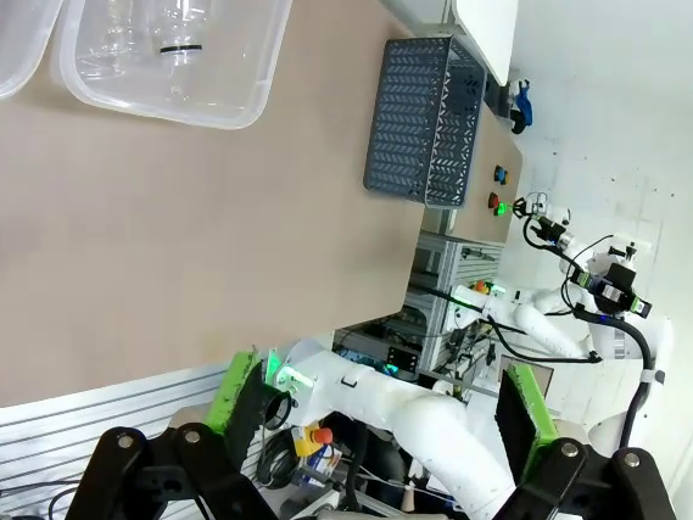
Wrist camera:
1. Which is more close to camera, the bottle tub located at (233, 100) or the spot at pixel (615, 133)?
The bottle tub located at (233, 100), by the look of it.
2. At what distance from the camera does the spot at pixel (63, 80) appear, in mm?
About 321mm from the camera.
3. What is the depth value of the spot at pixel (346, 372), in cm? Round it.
89cm, roughly.
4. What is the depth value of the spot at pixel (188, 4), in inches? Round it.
It's 16in away.
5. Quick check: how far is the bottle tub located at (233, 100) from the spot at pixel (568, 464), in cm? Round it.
Somewhere around 51cm.
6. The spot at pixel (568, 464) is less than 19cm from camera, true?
yes
